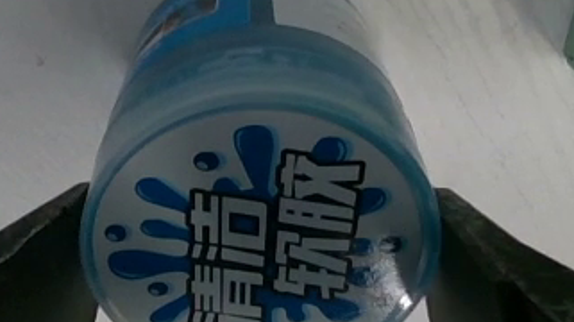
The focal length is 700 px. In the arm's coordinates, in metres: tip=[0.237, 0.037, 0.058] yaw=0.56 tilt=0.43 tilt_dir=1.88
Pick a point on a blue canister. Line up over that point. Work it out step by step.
Blue canister: pixel (260, 237)
Going straight down, the gripper lands at: (263, 202)
Offset right in the picture ≈ -0.003 m
Offset up in the picture ≈ 0.011 m, after correcting for the viewing angle (in raw pixels, the point is below the landing spot)
Picture right, in the arm's axes = (cos(yaw), sin(yaw)) = (cos(0.56), sin(0.56)) = (0.847, 0.531)
Picture up, in the arm's axes = (-sin(yaw), cos(yaw)) = (-0.531, 0.847)
Move = offset right × picture right + offset up × picture up = -0.003 × (0.847, 0.531) + 0.011 × (-0.531, 0.847) = (-0.008, 0.008) m
New position = tip + move = (0.237, 0.037) + (-0.008, 0.008) = (0.229, 0.045) m
Distance to move = √((-0.008)² + 0.008²) = 0.011 m
Lined up already (within 0.02 m)? 0.011 < 0.02, so yes
